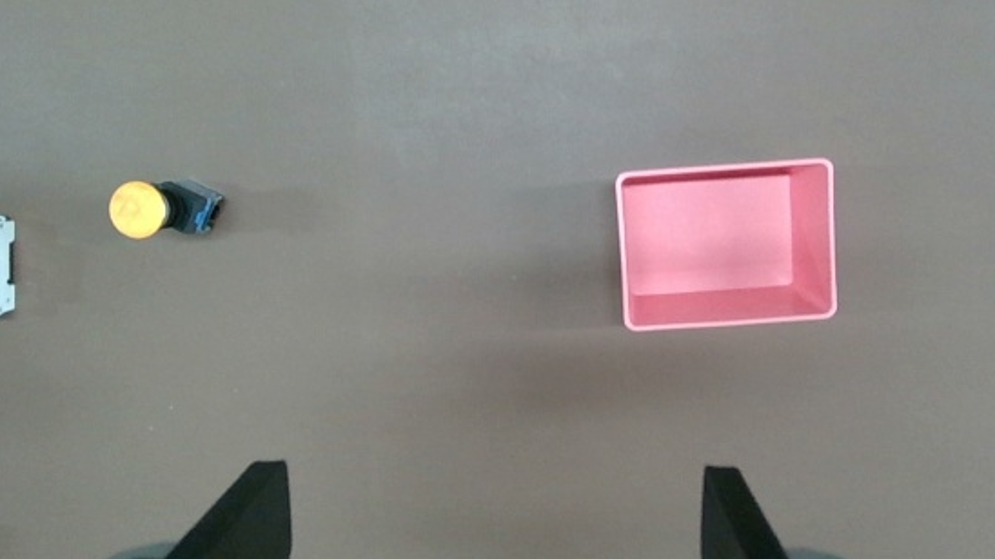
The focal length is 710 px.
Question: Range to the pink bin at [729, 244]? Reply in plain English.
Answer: About 54.0 centimeters from the camera.

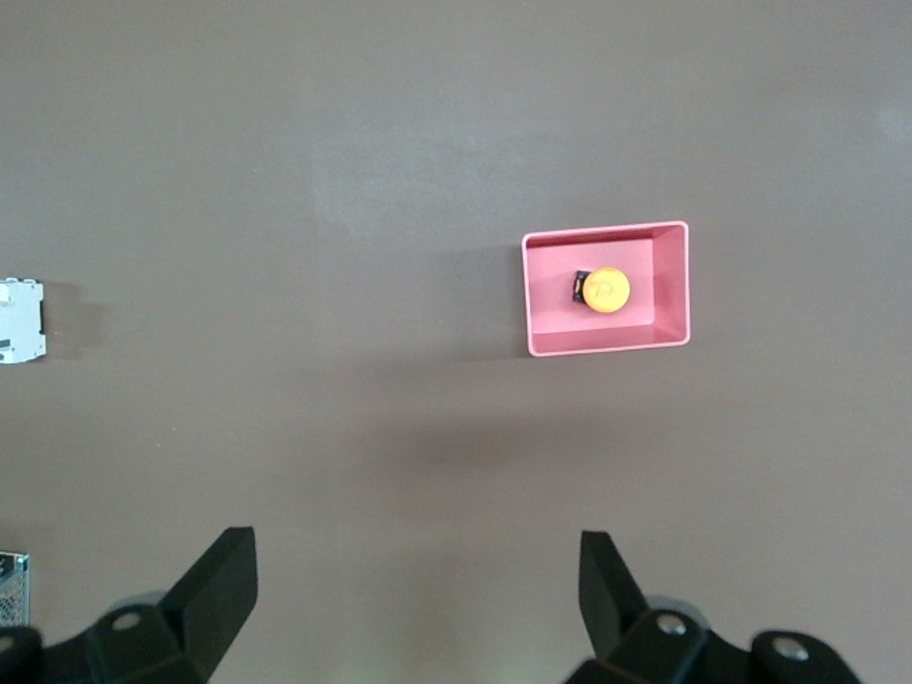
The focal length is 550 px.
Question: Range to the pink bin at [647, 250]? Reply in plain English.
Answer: About 54.4 centimeters from the camera.

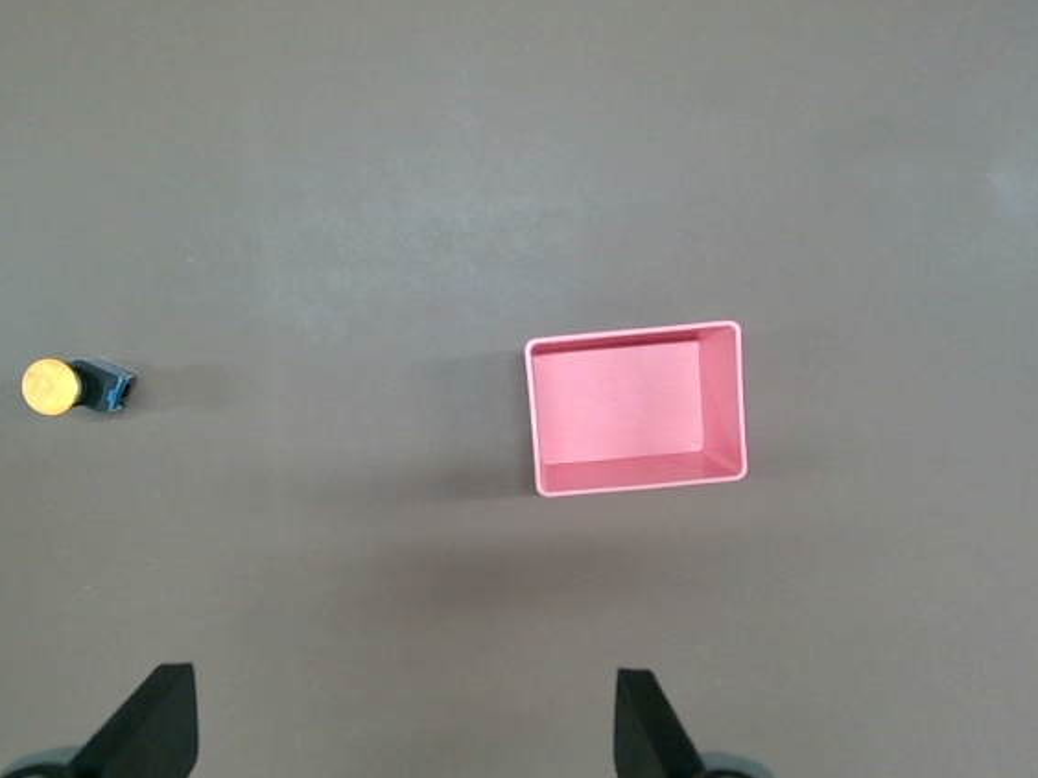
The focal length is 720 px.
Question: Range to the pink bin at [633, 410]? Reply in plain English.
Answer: About 55.1 centimeters from the camera.

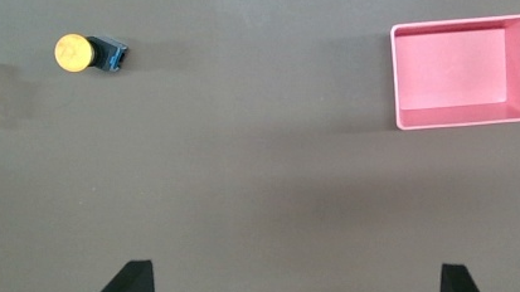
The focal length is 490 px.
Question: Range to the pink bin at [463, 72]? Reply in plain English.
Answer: About 56.4 centimeters from the camera.

